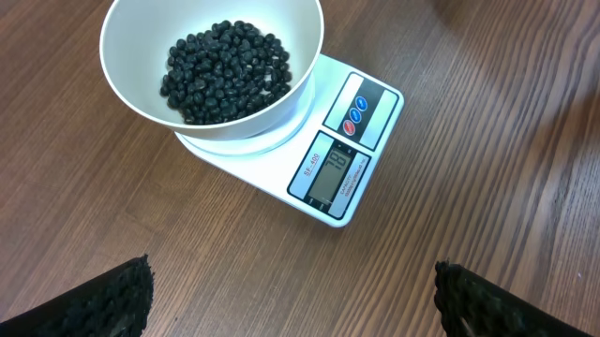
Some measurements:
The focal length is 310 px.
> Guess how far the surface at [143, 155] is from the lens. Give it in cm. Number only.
30.6
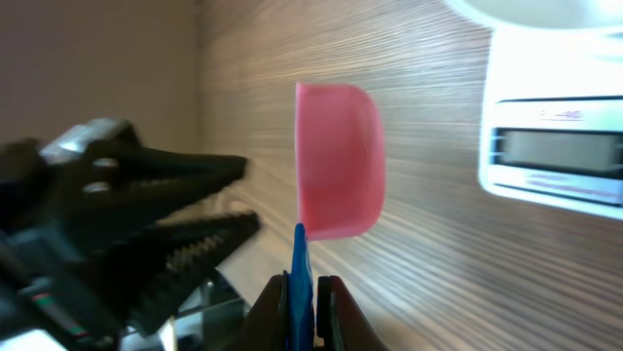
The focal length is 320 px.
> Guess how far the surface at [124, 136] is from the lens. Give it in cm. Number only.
20.4
